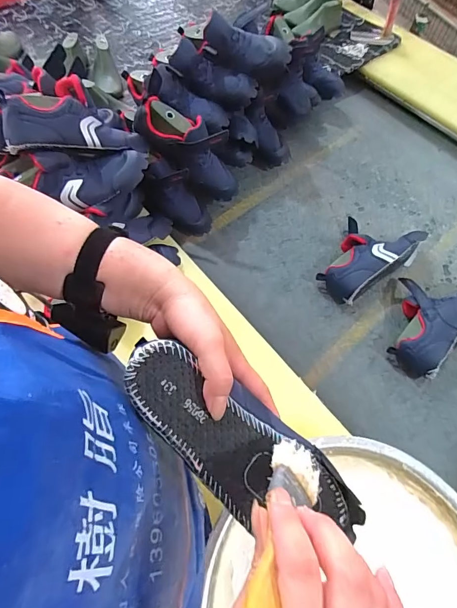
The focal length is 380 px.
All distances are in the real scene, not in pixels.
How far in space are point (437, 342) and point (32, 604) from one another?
633mm

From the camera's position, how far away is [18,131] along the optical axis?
0.523 meters

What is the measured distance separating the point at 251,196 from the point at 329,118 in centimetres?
34.3

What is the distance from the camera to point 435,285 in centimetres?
75.9

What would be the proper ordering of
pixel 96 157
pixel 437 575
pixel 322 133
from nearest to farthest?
pixel 437 575, pixel 96 157, pixel 322 133

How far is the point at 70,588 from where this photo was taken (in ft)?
0.605

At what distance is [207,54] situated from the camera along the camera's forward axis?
2.224 feet

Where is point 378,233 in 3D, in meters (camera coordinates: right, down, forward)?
(0.330, -0.158, 0.805)

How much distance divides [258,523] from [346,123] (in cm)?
98.0

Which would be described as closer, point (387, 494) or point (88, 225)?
point (88, 225)

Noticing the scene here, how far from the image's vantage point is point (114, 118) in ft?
2.248

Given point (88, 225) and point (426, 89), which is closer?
point (88, 225)

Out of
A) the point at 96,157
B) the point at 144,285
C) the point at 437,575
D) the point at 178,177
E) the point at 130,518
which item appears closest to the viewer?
the point at 130,518

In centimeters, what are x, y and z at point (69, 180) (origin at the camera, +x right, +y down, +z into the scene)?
(-24.1, -18.9, 55.7)

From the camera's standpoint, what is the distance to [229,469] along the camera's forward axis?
311 mm

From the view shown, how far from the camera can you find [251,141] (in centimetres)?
73.5

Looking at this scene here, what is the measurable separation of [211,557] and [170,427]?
0.209 metres

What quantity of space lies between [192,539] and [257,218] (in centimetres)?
60.2

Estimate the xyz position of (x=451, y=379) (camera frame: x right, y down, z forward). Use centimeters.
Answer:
(39.4, 13.1, 67.4)

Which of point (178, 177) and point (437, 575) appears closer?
point (437, 575)

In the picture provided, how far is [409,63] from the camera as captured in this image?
0.990 meters

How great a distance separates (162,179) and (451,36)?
5.984 feet

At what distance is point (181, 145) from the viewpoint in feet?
2.094
